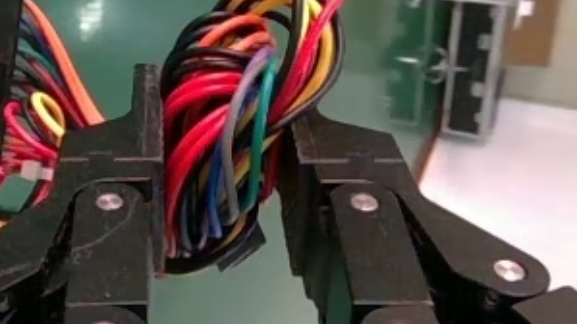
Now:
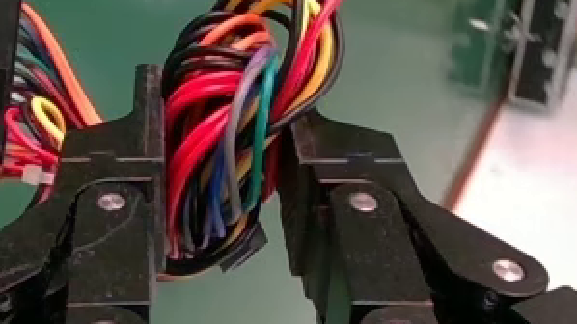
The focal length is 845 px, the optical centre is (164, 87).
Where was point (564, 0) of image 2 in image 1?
[486, 32]
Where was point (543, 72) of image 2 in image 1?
[472, 103]
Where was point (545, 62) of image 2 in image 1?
[473, 93]
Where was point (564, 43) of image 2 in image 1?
[490, 73]
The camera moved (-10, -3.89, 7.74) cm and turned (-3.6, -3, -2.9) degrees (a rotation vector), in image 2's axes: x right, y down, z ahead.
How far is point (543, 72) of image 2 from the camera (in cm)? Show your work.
Match in image 1: (472, 103)
Lens distortion: small
With the camera's turn undone = (472, 103) rotated by (3.6, 3, 2.9) degrees = (523, 67)
Disparity in x = 523 - 543 = -20 px
Pixels from centre = 523 - 164 = 359 px
Depth = (focal length × move right - pixels from centre × move ahead) / disparity = (845 × (-10) - 359 × 7.74) / (-20) = (-8450 - 2778.66) / (-20) = -11228.66 / (-20) = 561.4 cm
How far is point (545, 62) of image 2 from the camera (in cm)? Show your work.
Match in image 1: (473, 93)
Lens distortion: small
With the camera's turn undone = (473, 93) rotated by (3.6, 3, 2.9) degrees = (525, 57)
Disparity in x = 525 - 545 = -20 px
Pixels from centre = 525 - 164 = 361 px
Depth = (focal length × move right - pixels from centre × move ahead) / disparity = (845 × (-10) - 361 × 7.74) / (-20) = (-8450 - 2794.14) / (-20) = -11244.14 / (-20) = 562.2 cm
